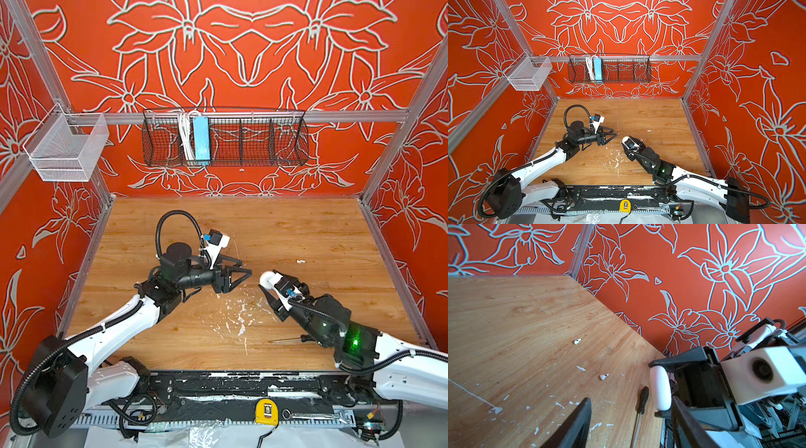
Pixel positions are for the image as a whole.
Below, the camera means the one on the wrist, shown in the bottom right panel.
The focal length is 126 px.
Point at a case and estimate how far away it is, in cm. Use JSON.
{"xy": [660, 388], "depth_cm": 13.7}
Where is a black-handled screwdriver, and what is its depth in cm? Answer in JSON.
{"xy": [642, 400], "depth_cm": 38.8}
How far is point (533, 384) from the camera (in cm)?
27.8
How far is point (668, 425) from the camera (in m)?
0.396
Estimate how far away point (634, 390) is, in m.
0.418
